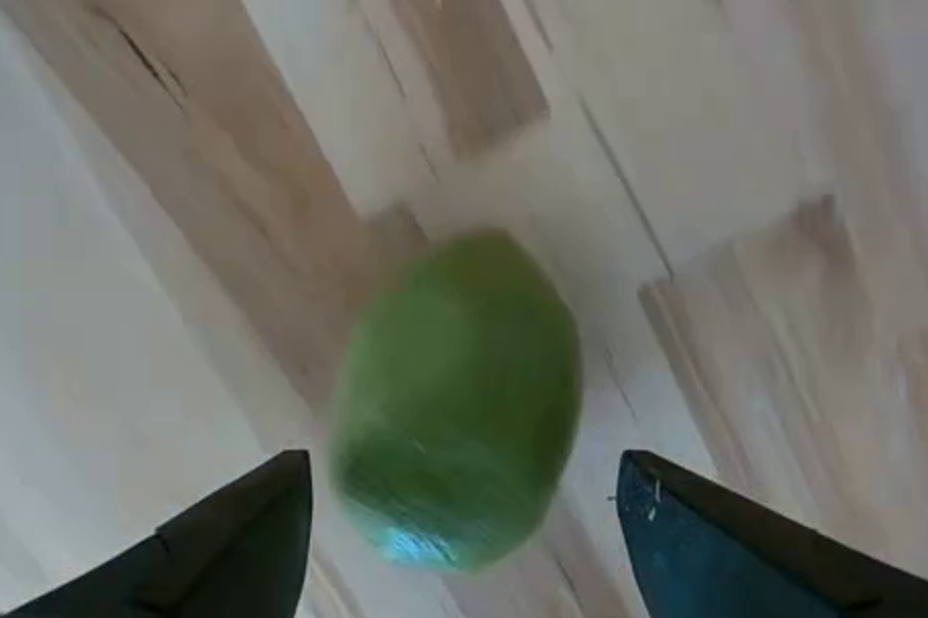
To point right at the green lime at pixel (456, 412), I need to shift 0.1 in left and 0.5 in up.
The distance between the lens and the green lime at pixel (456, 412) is 4.2 in.
